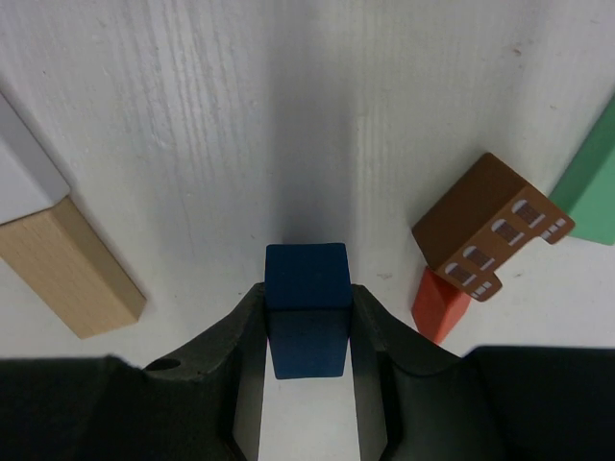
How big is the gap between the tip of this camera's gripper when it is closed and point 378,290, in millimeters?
41

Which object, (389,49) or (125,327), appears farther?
(125,327)

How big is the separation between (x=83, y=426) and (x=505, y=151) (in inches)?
5.97

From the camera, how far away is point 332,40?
119 mm

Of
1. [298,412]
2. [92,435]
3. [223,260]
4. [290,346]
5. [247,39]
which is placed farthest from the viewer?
[298,412]

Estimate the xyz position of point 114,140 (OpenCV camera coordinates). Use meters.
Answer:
(-0.070, -0.034, 0.132)

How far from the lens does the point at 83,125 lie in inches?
5.05

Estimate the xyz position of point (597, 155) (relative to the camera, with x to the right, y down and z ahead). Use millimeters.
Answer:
(104, -30, 138)

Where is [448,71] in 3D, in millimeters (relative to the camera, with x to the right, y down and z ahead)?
(45, -55, 126)

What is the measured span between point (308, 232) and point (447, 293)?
6.3 centimetres

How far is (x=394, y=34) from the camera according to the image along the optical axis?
119 mm

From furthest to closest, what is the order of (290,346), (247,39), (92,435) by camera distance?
(290,346), (247,39), (92,435)

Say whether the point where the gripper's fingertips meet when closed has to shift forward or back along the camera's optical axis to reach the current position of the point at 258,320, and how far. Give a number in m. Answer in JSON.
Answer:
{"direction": "back", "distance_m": 0.038}

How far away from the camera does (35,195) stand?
130 mm

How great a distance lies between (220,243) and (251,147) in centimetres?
4.4

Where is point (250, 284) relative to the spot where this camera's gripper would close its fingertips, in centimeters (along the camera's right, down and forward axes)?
(-2.8, 0.4, 2.1)

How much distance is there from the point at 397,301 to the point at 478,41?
0.367 feet

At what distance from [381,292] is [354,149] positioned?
0.072 meters

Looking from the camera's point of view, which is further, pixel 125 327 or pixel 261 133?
pixel 125 327

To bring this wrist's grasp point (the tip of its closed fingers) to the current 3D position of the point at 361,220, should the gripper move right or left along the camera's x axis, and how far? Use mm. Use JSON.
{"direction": "right", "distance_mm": 20}

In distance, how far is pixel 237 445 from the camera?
80 millimetres

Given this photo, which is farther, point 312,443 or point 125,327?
point 312,443

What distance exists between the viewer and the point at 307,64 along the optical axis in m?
0.122

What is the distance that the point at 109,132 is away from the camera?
0.130 meters

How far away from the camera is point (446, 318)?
0.515 ft

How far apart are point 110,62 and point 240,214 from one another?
0.218 ft

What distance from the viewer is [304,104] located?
0.423ft
